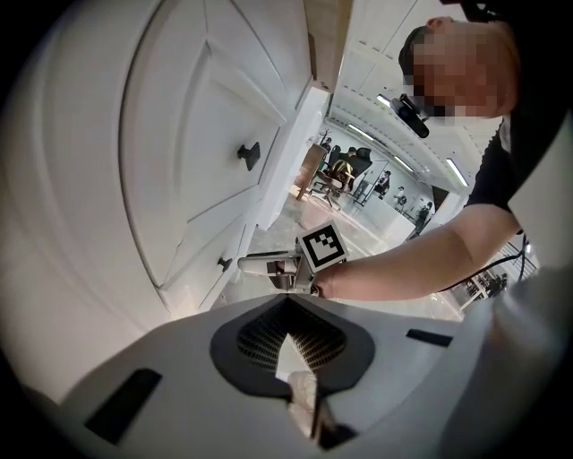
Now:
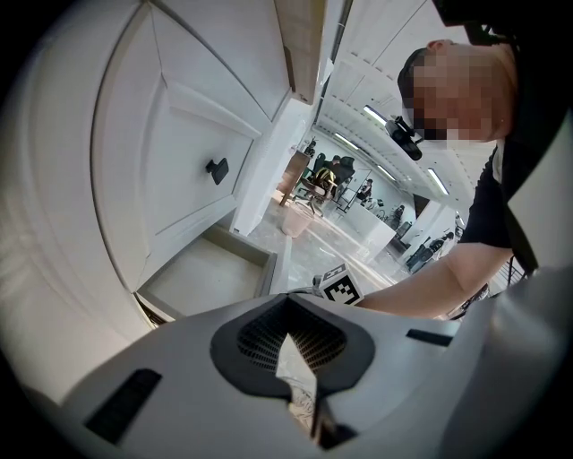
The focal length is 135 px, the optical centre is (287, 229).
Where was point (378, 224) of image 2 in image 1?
[396, 217]
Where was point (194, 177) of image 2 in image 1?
[226, 162]
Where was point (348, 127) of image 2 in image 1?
[362, 118]
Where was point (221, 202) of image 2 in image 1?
[251, 190]
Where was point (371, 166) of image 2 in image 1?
[387, 157]
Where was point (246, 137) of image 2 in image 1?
[274, 123]
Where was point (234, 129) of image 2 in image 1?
[264, 113]
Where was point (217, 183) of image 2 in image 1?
[249, 169]
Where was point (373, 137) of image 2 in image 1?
[388, 127]
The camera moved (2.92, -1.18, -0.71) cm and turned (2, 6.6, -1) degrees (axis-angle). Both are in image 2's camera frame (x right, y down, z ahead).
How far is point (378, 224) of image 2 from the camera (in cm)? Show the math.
Match in image 1: (396, 217)
Lens distortion: too large to triangulate
Depth by eye ≈ 306.0 cm
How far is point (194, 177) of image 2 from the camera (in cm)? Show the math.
Match in image 1: (226, 162)
Lens distortion: too large to triangulate
Depth by eye ≈ 14.1 cm
